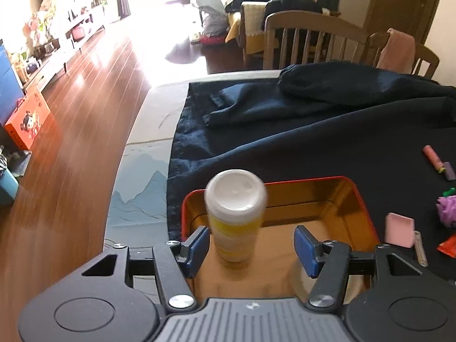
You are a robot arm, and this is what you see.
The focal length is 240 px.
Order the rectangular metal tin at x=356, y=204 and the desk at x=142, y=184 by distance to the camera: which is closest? The rectangular metal tin.
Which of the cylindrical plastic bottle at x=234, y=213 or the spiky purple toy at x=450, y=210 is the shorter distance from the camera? The cylindrical plastic bottle.
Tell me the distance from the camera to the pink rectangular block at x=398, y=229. Around 27.7 centimetres.
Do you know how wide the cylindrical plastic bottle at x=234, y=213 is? Around 4.6 centimetres.
